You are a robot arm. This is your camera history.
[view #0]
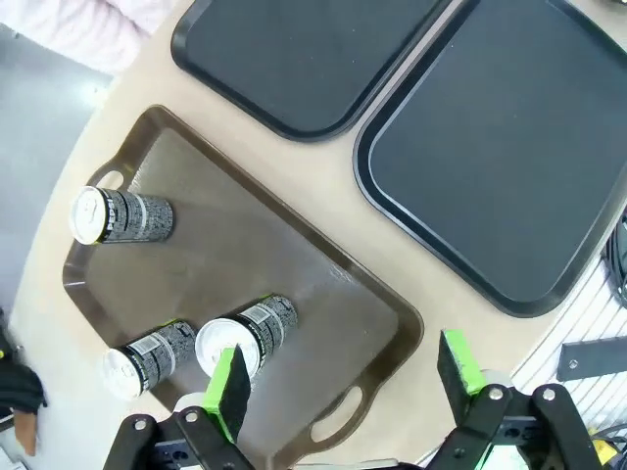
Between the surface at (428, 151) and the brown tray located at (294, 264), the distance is 173 mm.
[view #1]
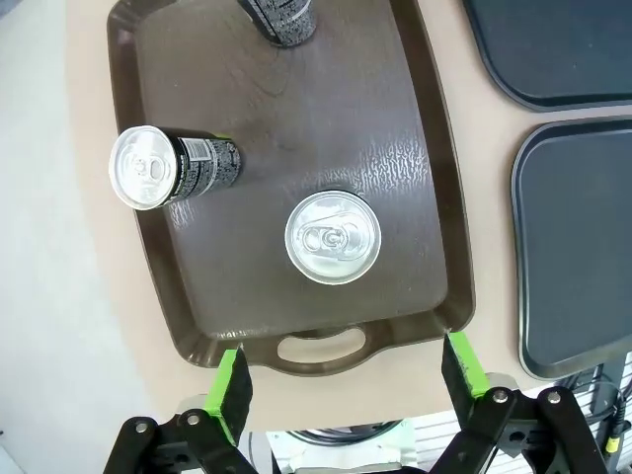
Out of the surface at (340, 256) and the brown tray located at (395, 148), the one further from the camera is the brown tray located at (395, 148).
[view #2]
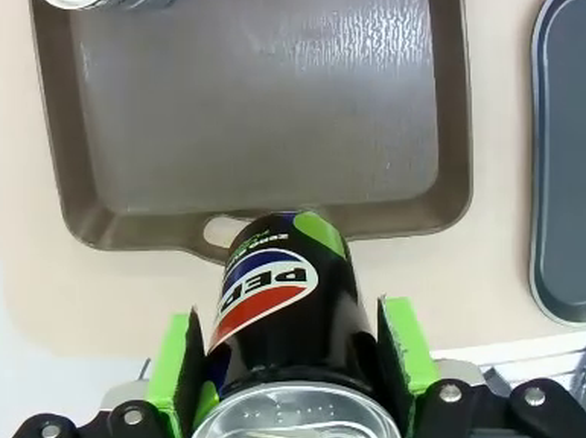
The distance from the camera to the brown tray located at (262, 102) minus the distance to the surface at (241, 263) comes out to 194 mm.
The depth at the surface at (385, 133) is 366 mm.
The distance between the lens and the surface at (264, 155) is 377 mm.
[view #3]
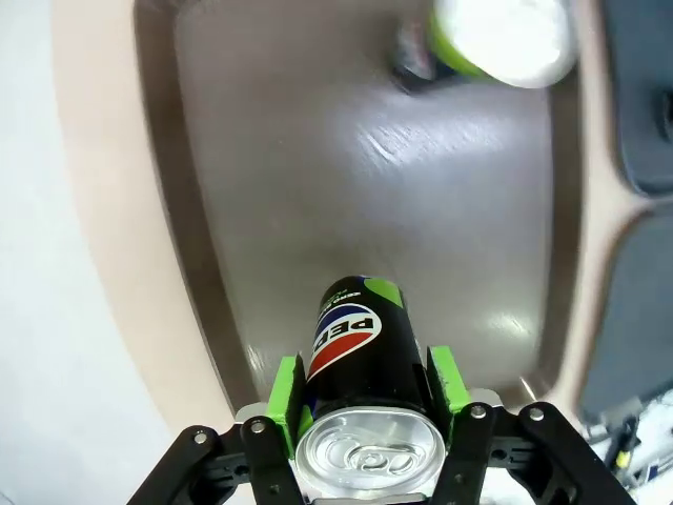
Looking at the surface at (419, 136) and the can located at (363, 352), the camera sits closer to the can located at (363, 352).
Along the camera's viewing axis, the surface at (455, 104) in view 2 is 352 mm out.
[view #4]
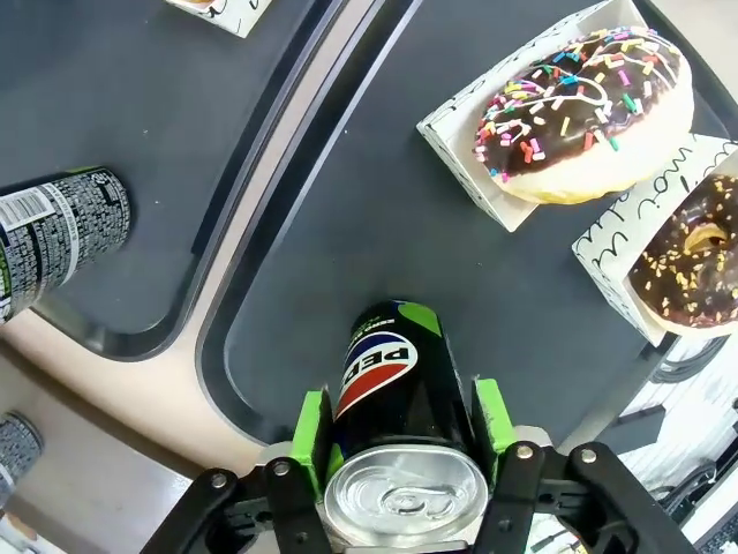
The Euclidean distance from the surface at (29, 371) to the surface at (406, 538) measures 295 mm.
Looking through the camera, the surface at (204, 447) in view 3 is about 94 mm away.
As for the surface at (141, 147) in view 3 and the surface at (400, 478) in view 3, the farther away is the surface at (141, 147) in view 3.
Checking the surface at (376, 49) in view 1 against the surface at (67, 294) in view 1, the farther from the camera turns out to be the surface at (67, 294) in view 1.
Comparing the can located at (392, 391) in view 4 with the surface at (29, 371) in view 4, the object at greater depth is the surface at (29, 371) in view 4.
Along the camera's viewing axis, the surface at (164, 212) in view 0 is 357 mm out.
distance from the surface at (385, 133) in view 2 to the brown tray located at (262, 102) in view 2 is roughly 86 mm
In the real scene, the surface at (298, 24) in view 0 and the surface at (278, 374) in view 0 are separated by 382 mm, point to point.
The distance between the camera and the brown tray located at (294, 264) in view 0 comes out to 354 mm.
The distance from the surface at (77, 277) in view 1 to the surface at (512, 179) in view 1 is 502 mm.
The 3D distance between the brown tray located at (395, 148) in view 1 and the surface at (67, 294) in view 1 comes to 446 mm.
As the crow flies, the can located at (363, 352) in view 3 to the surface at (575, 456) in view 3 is 80 mm.
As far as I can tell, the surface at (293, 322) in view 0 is 349 mm from the camera.
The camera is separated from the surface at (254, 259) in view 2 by 167 mm.
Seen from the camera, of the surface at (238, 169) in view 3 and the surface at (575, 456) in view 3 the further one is the surface at (238, 169) in view 3.
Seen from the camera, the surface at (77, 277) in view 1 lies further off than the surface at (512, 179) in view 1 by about 110 mm.
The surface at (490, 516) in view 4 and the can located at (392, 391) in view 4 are 57 mm apart.
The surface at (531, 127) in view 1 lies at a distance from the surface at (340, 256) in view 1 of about 227 mm.
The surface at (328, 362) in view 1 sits 312 mm from the camera.
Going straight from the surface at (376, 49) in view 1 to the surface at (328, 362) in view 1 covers 279 mm.
